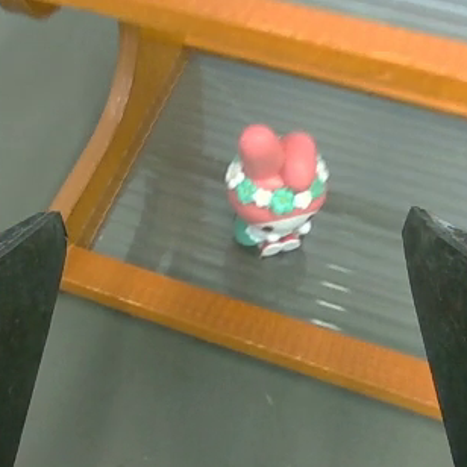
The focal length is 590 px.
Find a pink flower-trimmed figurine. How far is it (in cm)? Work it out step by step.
Pixel: (278, 172)
Edges: (225, 183), (324, 202)
Size in the image = √((324 - 225)² + (202 - 183)²) = 101 px
Physical size ≈ 4.3 cm
Depth = focal length × physical size / size in the image = 590 × 4.3 / 101 = 25.1 cm
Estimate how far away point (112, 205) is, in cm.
31.0
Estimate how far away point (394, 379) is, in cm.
24.3
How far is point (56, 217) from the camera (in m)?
0.15
